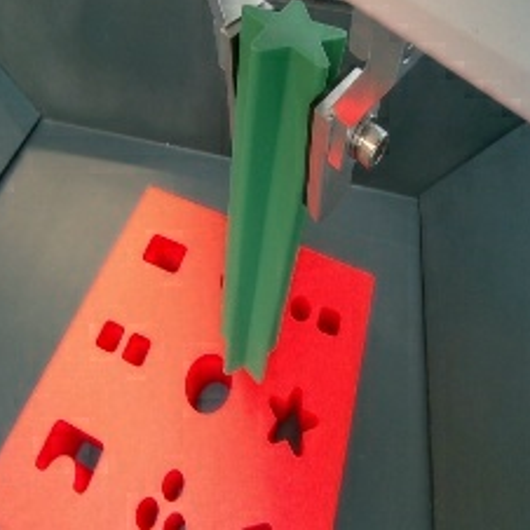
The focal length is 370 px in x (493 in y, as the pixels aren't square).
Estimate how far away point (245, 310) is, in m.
0.189
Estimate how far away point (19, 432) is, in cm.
26.1
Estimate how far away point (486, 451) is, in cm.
27.2
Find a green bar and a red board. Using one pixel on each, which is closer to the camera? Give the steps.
Green bar: at (287, 57), depth ≈ 11.8 cm
Red board: at (137, 420), depth ≈ 26.7 cm
Depths: 11.8 < 26.7
Closer: green bar
